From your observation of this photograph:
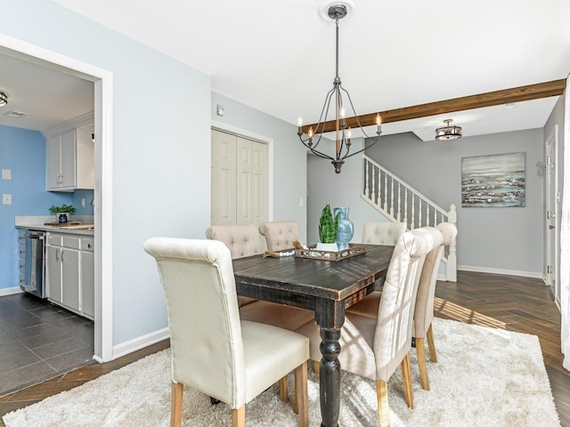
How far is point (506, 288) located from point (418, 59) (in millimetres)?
3439

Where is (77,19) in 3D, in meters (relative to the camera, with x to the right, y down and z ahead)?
(-1.38, -1.30, 2.16)

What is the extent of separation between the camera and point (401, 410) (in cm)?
170

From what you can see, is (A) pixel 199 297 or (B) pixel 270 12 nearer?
(A) pixel 199 297

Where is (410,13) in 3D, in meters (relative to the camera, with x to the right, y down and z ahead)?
(0.83, -1.32, 2.14)

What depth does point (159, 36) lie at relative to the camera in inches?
96.2

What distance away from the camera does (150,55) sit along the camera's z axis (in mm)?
2607

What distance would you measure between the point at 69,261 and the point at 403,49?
3.71 metres

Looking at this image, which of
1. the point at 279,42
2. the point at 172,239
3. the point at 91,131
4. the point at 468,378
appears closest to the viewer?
the point at 172,239

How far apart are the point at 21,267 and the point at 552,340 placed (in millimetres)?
5784

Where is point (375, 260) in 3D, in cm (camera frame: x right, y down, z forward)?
(57, 30, 206)

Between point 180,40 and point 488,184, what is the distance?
5352 mm

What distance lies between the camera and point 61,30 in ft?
6.86

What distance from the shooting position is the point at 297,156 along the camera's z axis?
4.90m

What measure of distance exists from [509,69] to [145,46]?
10.5 ft

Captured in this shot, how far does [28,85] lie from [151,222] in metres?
1.91

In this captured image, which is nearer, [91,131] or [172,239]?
[172,239]

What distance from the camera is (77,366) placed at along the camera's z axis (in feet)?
7.33

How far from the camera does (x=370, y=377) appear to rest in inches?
58.9

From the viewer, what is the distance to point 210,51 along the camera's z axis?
8.76 ft

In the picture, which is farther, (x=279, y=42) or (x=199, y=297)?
(x=279, y=42)

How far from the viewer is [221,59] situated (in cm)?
280

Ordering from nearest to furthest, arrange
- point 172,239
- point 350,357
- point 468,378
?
point 172,239, point 350,357, point 468,378
